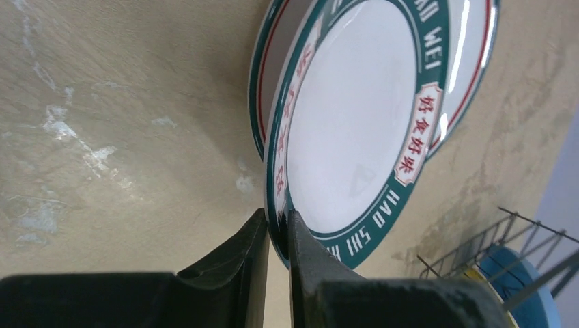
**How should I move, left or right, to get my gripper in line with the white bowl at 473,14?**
Right for the white bowl at 473,14.

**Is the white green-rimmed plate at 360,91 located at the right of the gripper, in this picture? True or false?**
true

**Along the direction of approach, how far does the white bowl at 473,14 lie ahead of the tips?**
Looks like 137 millimeters.

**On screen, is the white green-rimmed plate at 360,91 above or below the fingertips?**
In the frame, the white green-rimmed plate at 360,91 is above the fingertips.

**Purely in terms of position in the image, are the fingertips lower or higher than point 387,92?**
In the image, the fingertips appear lower than point 387,92.

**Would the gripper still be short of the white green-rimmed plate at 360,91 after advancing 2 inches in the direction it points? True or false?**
true

